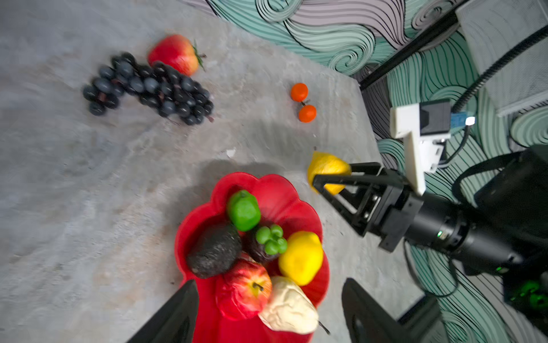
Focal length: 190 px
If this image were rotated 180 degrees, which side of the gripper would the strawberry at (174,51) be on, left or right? Right
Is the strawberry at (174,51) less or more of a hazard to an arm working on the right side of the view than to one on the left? Less
